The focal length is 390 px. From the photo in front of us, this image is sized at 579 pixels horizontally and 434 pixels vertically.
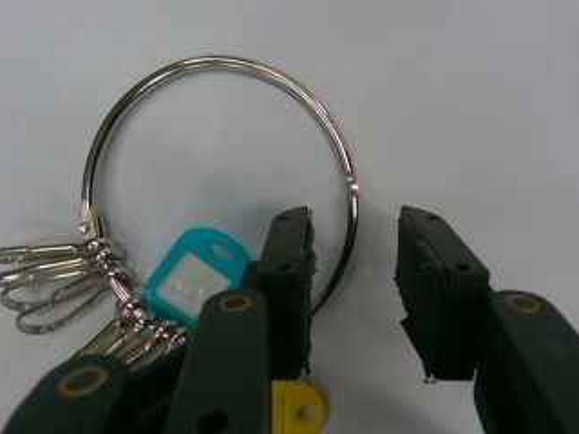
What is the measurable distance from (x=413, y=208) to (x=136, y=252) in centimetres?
8.9

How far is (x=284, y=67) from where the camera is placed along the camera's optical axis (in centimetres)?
12.1

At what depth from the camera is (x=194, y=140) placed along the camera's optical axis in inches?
5.01

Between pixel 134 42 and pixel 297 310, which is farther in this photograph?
pixel 134 42

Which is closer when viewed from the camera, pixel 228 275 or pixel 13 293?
pixel 228 275

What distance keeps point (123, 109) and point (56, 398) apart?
0.097m

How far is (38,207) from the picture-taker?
137 mm

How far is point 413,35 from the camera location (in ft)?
0.375

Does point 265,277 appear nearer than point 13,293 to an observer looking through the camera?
Yes

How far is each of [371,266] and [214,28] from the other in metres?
0.089

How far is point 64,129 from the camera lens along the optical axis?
134 mm

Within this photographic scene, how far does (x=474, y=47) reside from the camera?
11.2 cm

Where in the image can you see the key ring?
[218,62]

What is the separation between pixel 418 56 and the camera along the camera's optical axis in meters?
0.115

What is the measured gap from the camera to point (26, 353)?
0.468ft

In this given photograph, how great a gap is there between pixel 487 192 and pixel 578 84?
4.1 cm

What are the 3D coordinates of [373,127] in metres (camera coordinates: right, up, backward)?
(0.026, 0.027, -0.118)

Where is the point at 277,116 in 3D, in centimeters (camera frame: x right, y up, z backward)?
(-0.3, 3.1, -12.2)
